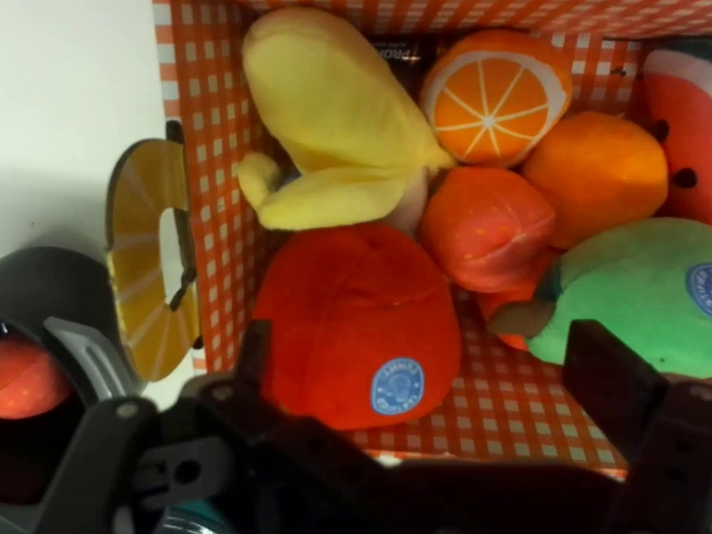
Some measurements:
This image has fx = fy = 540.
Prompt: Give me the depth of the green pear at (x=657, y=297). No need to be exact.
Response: Around 0.18 m

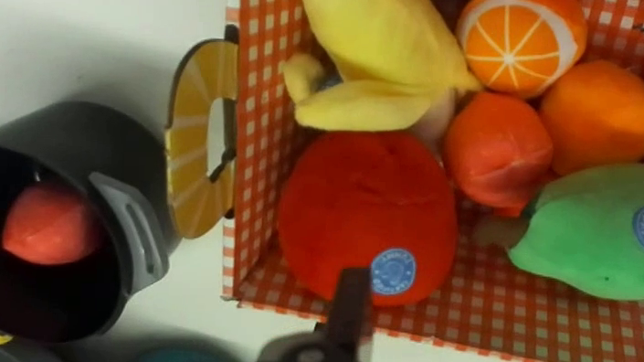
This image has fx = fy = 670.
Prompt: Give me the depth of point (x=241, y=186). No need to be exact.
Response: Around 0.29 m

